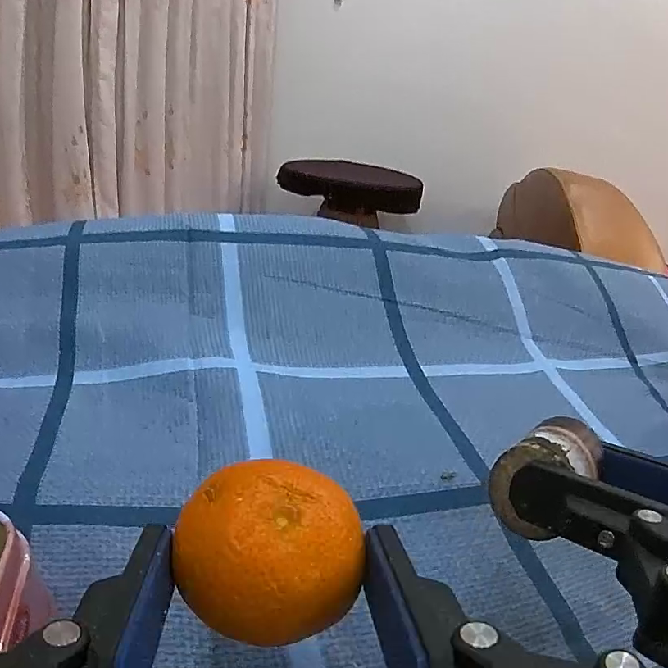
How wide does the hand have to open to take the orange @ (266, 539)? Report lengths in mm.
43mm
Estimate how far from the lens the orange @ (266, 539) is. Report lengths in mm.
103mm
